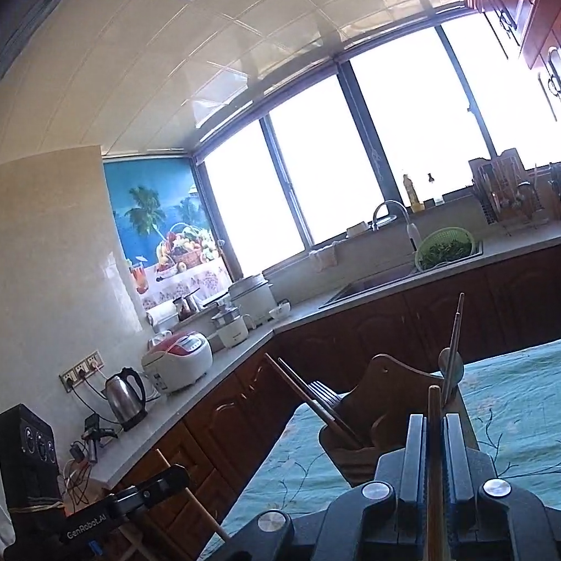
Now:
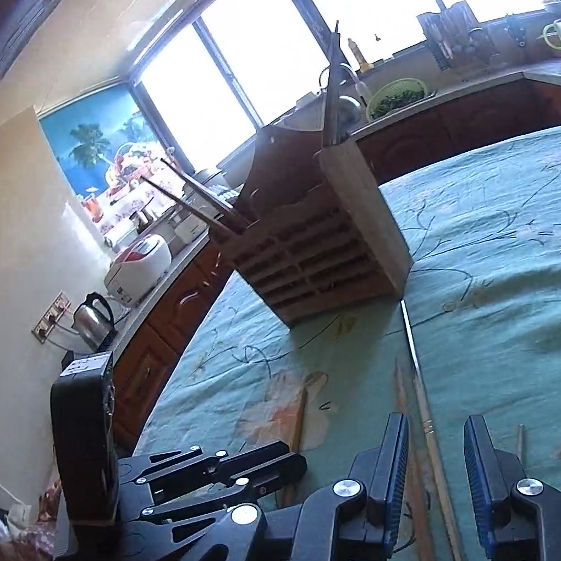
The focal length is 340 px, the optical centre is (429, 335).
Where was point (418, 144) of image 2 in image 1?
[463, 301]
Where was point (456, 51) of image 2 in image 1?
[503, 205]
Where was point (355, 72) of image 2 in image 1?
[406, 209]
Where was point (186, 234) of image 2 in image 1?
[227, 338]
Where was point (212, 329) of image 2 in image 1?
[278, 480]
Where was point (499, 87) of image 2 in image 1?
[542, 250]
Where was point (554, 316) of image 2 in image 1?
out of view
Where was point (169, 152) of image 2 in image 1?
[219, 244]
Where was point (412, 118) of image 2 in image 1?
[460, 275]
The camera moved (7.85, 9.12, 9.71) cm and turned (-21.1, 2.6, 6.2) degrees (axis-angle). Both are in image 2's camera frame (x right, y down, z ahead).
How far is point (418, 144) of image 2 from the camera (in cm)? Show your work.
Same point in image 1: (463, 301)
Lens distortion: too large to triangulate
Depth ≈ 115.5 cm
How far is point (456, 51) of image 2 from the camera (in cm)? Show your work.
Same point in image 1: (503, 205)
Lens distortion: too large to triangulate
Depth ≈ 111.9 cm
